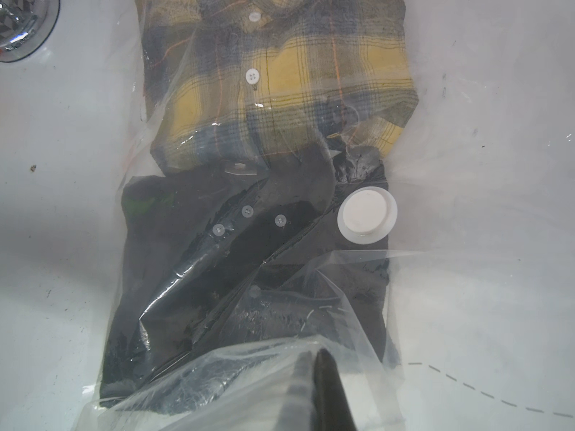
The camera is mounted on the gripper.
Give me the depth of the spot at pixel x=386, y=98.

9.2 in

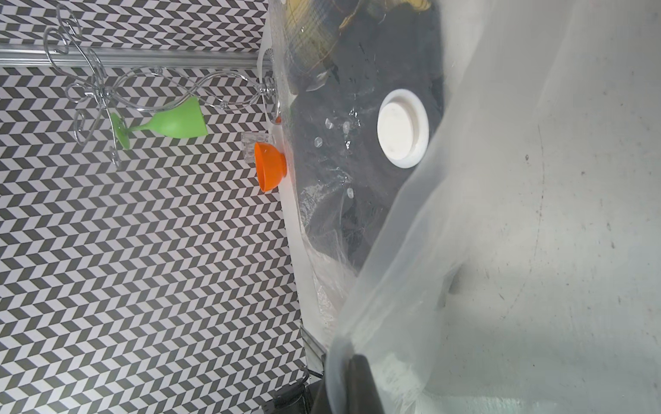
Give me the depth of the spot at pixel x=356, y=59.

9.4 in

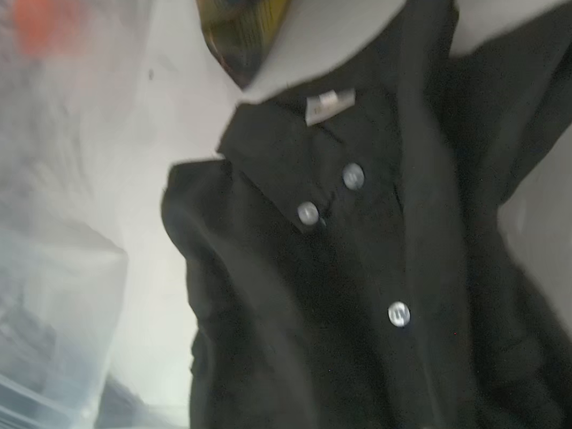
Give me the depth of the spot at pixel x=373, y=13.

8.8 in

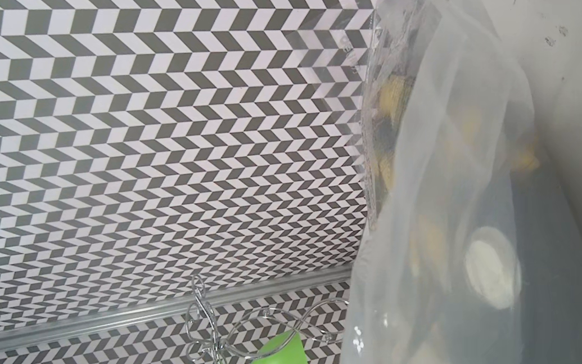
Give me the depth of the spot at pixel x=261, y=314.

34.6 in

